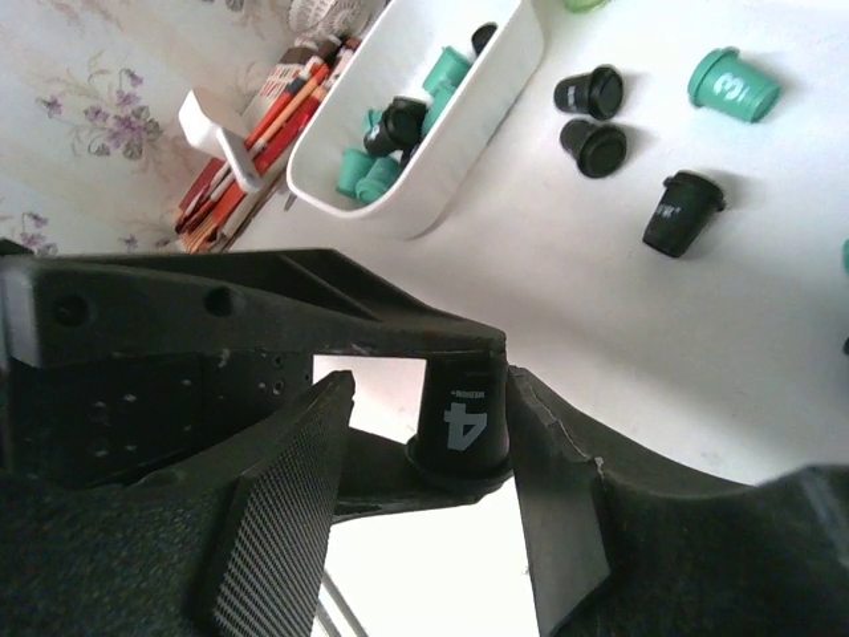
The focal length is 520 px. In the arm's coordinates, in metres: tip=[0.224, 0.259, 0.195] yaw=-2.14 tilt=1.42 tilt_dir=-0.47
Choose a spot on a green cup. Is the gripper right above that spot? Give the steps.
Green cup: at (726, 85)
Going straight down, the gripper lands at: (438, 401)
Error right in the image ≈ 0.117 m
Error up in the image ≈ 0.212 m
Image right, in the arm's axes = (cos(yaw), sin(yaw)) = (cos(-2.14), sin(-2.14)) = (-0.539, -0.842)
Image up, in the arm's axes = (-sin(yaw), cos(yaw)) = (0.842, -0.539)
Move = error right * image right + error up * image up = 0.117 * (-0.539, -0.842) + 0.212 * (0.842, -0.539) = (0.115, -0.213) m
Target = tip + move = (0.224, 0.259) + (0.115, -0.213) = (0.339, 0.046) m
Distance to move = sqrt(0.115^2 + (-0.213)^2) = 0.242 m
Lined up (within 0.02 m)? 0.242 >= 0.02, so no
